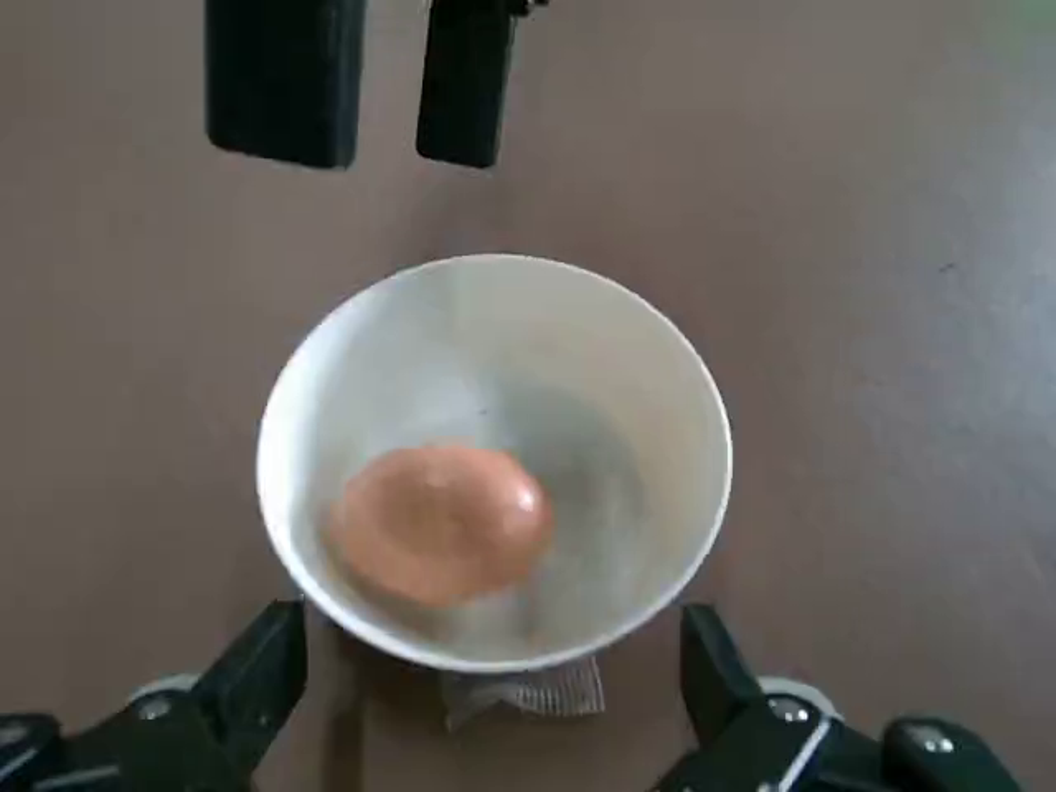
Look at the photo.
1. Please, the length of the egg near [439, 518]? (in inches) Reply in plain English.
End to end, the egg near [439, 518] spans about 2.4 in.
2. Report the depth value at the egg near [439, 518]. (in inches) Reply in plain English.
Measured from the camera, the egg near [439, 518] is 6.4 in away.
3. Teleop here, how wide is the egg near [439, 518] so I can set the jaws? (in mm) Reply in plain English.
The width across the egg near [439, 518] works out to 42 mm.
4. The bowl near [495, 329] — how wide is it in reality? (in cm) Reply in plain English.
The real-world width of the bowl near [495, 329] is close to 10.9 cm.
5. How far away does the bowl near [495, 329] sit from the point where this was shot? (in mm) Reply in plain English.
The range from the camera to the bowl near [495, 329] is 187 mm.
